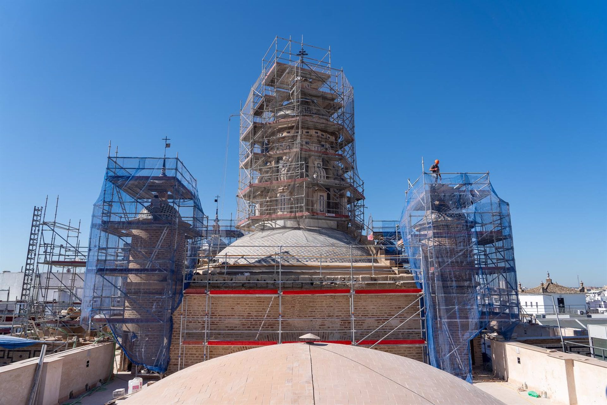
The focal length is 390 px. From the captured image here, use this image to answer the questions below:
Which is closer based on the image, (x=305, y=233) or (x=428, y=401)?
(x=428, y=401)

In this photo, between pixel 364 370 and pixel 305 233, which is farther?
pixel 305 233

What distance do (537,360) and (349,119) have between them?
17.8m

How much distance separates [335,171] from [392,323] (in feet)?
36.0

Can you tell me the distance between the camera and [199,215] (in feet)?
58.8

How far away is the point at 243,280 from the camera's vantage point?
15742mm

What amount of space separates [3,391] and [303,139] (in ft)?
58.7

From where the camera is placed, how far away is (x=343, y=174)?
2480 centimetres

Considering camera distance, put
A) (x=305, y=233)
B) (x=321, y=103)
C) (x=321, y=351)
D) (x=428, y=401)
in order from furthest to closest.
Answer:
(x=321, y=103)
(x=305, y=233)
(x=321, y=351)
(x=428, y=401)

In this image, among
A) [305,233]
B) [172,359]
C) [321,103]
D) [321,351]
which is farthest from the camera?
[321,103]

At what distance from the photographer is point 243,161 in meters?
26.0

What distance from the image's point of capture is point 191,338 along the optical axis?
1548cm

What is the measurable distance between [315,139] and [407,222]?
8.78 meters

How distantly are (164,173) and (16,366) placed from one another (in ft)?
26.8

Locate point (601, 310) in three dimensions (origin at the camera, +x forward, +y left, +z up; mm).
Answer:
(40844, -31331, -11386)

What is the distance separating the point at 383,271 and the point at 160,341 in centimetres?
973

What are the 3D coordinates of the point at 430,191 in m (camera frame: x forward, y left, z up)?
(16.73, -5.48, 0.48)

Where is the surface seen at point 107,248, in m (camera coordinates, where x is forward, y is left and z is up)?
(15.38, 7.76, -1.83)

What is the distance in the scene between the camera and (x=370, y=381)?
20.7ft

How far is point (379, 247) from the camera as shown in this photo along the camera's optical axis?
21.0 m

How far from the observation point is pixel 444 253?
52.4 ft

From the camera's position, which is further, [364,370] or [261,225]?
[261,225]

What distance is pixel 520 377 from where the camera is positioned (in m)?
13.8
